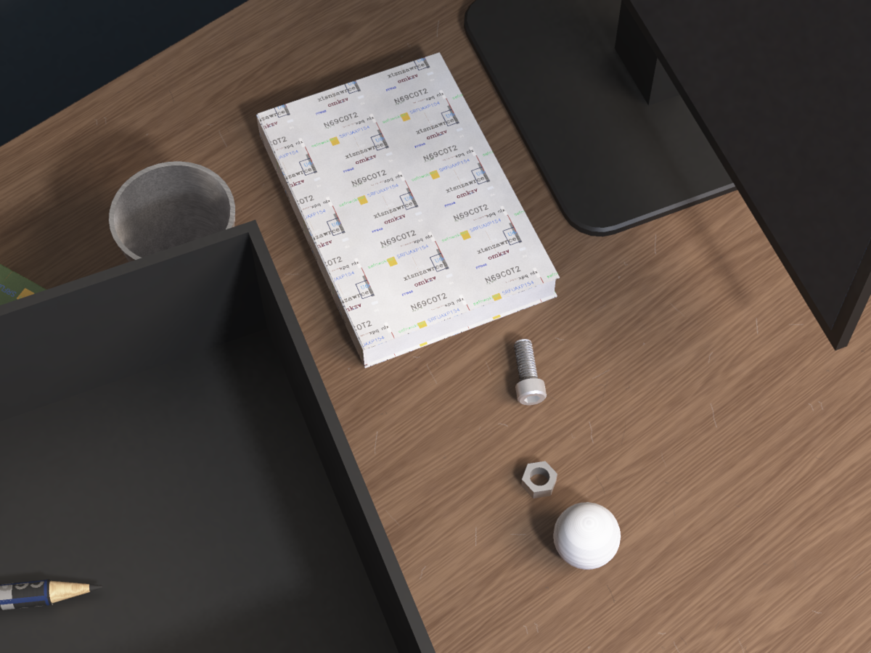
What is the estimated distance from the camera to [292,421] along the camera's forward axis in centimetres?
102.3

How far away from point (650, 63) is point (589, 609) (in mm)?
377

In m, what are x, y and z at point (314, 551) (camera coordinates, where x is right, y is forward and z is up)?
(-0.073, 0.981, -0.136)

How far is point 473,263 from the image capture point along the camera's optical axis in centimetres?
105.3

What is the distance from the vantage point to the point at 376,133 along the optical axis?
1.104 meters

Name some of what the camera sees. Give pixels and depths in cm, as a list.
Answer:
- nut (540, 470): 100.3 cm
- book (406, 209): 107.4 cm

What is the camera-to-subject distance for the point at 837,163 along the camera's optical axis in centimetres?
86.7

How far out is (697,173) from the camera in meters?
1.105

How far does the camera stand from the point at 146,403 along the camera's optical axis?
3.379ft

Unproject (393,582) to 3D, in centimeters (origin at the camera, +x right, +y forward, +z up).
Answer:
(-2.2, 84.8, -13.4)

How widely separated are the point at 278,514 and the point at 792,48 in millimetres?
410

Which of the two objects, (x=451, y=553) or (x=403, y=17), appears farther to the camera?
(x=403, y=17)

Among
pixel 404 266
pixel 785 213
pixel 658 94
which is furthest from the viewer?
pixel 658 94

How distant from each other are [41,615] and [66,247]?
25.9 centimetres

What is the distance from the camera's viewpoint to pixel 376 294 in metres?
1.042

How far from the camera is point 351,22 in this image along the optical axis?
1.183 m

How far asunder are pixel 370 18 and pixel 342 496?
398mm

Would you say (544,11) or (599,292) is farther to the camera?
(544,11)
